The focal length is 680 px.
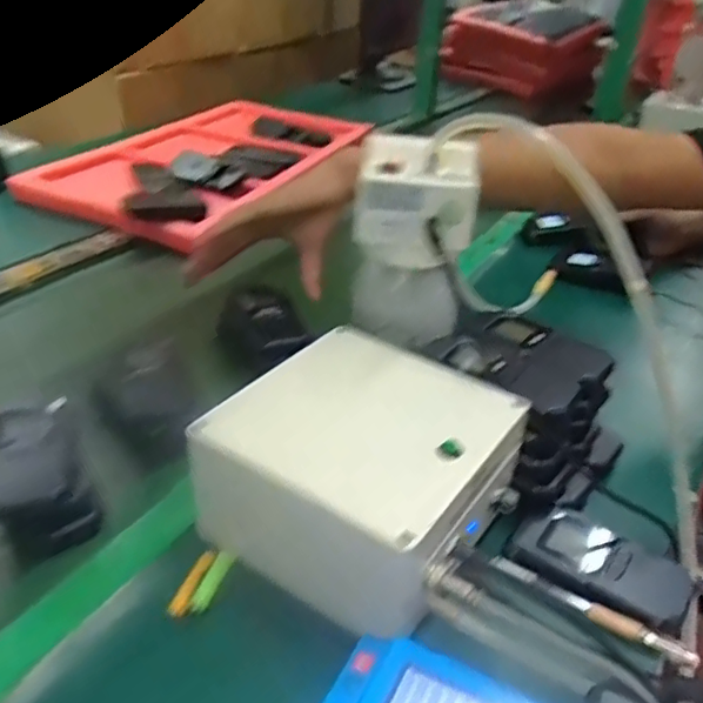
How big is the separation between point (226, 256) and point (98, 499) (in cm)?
27.3

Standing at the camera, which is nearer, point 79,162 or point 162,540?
point 162,540

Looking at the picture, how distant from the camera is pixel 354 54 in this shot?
157.2cm

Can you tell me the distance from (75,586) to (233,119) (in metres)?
0.941

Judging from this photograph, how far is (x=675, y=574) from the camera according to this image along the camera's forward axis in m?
0.449

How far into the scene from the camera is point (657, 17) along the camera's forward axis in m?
1.756

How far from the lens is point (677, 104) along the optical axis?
47.20 inches

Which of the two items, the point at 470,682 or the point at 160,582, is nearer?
the point at 470,682

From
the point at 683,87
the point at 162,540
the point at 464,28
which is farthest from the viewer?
the point at 464,28

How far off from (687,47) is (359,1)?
67.3cm

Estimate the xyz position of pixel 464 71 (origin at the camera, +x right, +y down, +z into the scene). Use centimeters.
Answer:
(28.5, -70.2, 169.8)

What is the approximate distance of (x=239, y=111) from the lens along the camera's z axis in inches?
48.88

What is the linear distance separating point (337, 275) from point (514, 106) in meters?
1.199

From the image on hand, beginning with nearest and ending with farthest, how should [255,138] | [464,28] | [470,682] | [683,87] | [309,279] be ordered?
[470,682] < [309,279] < [255,138] < [683,87] < [464,28]

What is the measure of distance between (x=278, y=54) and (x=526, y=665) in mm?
1486

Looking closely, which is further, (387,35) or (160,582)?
(387,35)

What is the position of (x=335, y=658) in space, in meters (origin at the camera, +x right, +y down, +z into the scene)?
(-0.009, 0.186, 0.405)

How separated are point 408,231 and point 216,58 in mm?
1146

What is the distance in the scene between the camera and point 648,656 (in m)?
0.409

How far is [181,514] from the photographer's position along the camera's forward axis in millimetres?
472

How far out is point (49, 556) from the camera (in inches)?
17.82

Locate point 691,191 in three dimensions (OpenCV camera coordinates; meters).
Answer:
(0.308, -0.145, 0.606)

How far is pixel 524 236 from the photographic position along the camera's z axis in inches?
36.97
